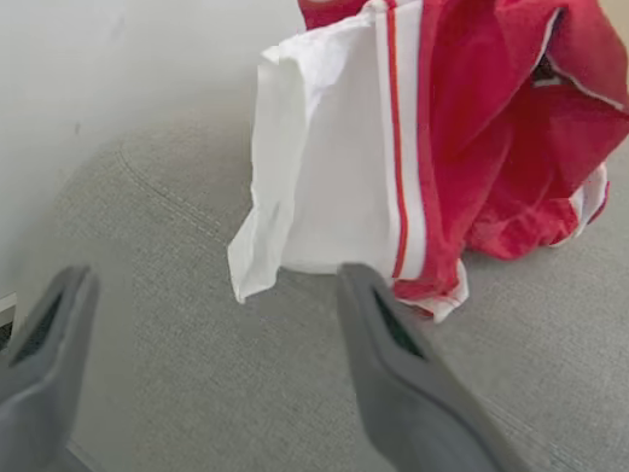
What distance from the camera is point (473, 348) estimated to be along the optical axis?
1.095 ft

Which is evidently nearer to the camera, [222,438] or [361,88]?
[361,88]

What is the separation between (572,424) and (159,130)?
0.302m

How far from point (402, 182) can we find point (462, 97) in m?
0.047

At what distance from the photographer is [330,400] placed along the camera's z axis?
322 mm

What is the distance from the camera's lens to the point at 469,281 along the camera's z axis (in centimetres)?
36.4

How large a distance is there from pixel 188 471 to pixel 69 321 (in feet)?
1.021

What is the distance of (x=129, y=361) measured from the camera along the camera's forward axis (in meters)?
0.362

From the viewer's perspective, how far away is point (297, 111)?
0.792 ft

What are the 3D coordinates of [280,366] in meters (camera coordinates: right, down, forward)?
(-0.019, 0.072, 0.329)

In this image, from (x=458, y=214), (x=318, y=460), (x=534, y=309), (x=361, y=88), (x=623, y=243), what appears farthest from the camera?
(x=623, y=243)

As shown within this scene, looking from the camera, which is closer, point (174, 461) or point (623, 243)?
point (174, 461)

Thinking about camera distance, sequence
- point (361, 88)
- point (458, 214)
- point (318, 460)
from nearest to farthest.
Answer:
point (361, 88), point (458, 214), point (318, 460)

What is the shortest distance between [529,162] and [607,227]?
0.520 ft

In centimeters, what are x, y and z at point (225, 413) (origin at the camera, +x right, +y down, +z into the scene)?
(-5.2, 10.4, 34.1)

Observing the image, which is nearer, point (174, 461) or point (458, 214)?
point (458, 214)

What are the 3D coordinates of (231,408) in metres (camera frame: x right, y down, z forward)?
(-0.048, 0.100, 0.339)

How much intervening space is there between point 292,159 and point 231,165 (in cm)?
14.6

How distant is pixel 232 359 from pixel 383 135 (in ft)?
0.510

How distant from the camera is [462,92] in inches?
10.69

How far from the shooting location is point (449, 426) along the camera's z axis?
0.077 m

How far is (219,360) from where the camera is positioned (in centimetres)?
33.7

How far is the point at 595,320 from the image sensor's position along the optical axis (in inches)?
14.80
